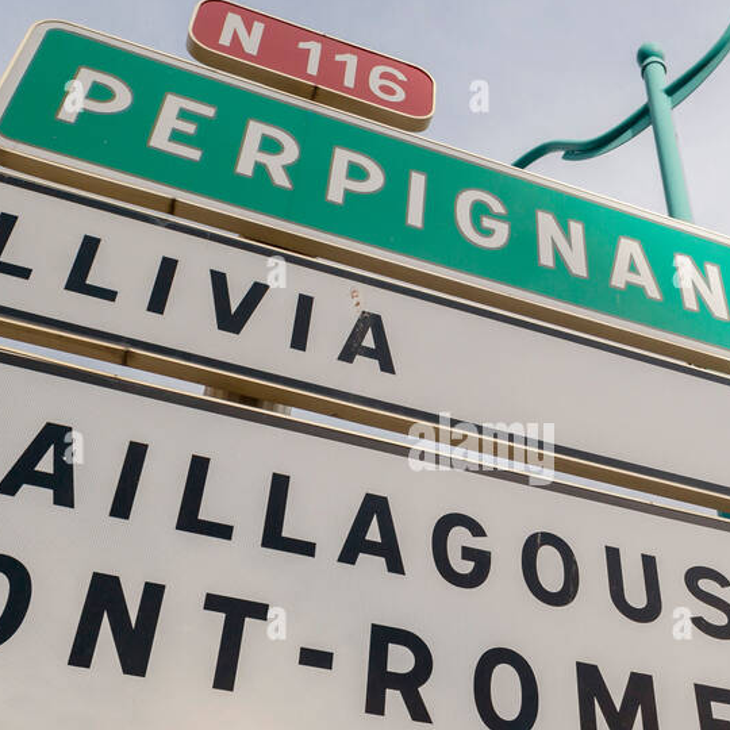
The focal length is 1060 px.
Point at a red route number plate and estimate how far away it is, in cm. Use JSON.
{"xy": [311, 64], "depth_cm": 200.3}
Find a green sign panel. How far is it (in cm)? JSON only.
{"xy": [430, 212], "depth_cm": 174.5}
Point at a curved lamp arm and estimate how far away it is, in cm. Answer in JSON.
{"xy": [698, 65], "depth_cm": 300.0}
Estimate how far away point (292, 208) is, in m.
1.647
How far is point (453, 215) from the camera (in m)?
1.757
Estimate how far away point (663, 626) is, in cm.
134.3
